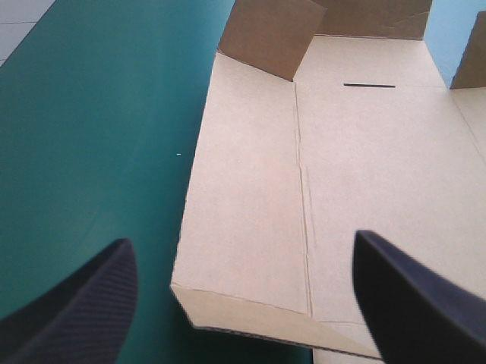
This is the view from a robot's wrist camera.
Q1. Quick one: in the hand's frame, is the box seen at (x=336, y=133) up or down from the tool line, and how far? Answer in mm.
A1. Move 34mm down.

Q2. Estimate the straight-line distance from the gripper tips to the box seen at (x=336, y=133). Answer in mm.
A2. Looks like 284mm.

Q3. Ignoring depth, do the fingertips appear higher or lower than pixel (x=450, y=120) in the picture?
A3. The fingertips are lower in the picture.

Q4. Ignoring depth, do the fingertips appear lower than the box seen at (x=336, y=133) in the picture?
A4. Yes.

